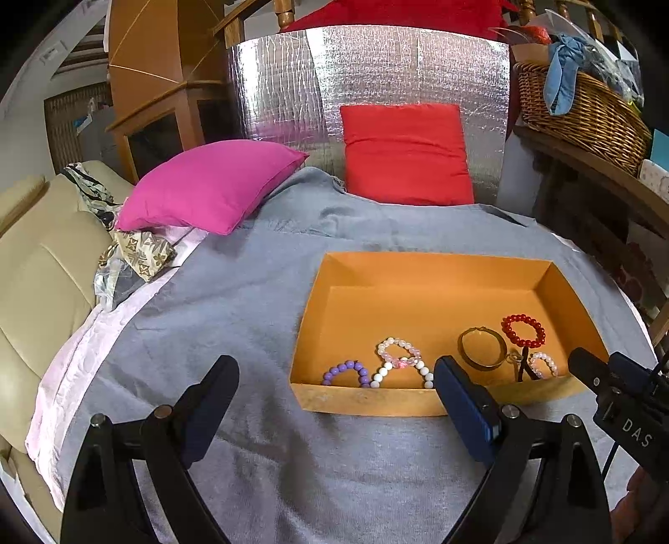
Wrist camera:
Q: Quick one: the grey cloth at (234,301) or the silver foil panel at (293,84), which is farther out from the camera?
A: the silver foil panel
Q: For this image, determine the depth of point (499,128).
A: about 64.8 cm
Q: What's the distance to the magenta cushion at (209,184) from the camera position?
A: about 39.7 cm
